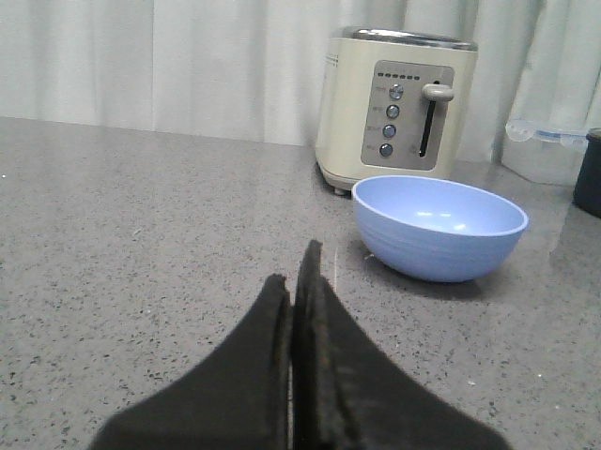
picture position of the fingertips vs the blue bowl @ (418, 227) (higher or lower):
lower
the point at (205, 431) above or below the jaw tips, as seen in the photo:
below
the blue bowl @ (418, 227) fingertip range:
21.0 cm
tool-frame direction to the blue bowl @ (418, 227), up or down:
down
